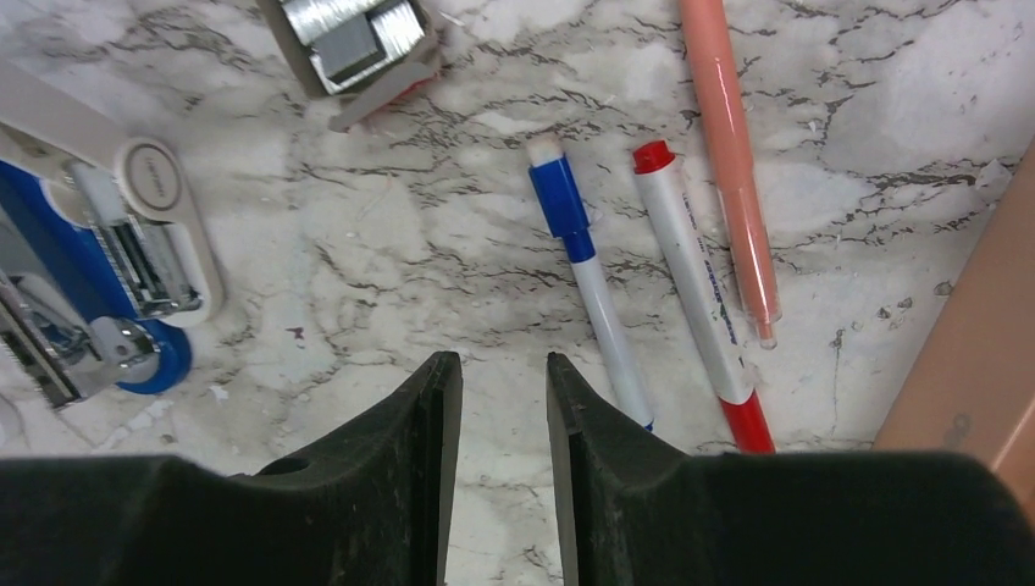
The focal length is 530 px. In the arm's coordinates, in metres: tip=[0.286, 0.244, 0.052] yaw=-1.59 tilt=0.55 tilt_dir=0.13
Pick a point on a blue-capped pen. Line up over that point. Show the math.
Blue-capped pen: pixel (551, 176)
Going straight down, the gripper lands at: (516, 312)
Error right in the image ≈ 0.012 m
Error up in the image ≈ 0.049 m
Image right, in the arm's axes = (cos(yaw), sin(yaw)) = (cos(-1.59), sin(-1.59)) = (-0.019, -1.000)
Image up, in the arm's axes = (-sin(yaw), cos(yaw)) = (1.000, -0.019)
Move = error right × image right + error up × image up = 0.012 × (-0.019, -1.000) + 0.049 × (1.000, -0.019) = (0.049, -0.013) m
Goal = tip + move = (0.286, 0.244) + (0.049, -0.013) = (0.335, 0.231) m
Length of the move = √(0.049² + (-0.013)²) = 0.051 m
Lined up to begin with (within 0.02 m)? 0.051 ≥ 0.02, so no
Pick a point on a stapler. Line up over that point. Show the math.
Stapler: pixel (109, 275)
Going straight down, the gripper lands at: (516, 312)
Error right in the image ≈ -0.143 m
Error up in the image ≈ 0.014 m
Image right, in the arm's axes = (cos(yaw), sin(yaw)) = (cos(-1.59), sin(-1.59)) = (-0.019, -1.000)
Image up, in the arm's axes = (-sin(yaw), cos(yaw)) = (1.000, -0.019)
Move = error right × image right + error up × image up = -0.143 × (-0.019, -1.000) + 0.014 × (1.000, -0.019) = (0.017, 0.143) m
Goal = tip + move = (0.286, 0.244) + (0.017, 0.143) = (0.303, 0.387) m
Length of the move = √(0.017² + 0.143²) = 0.144 m
Lined up to begin with (within 0.02 m)? 0.144 ≥ 0.02, so no
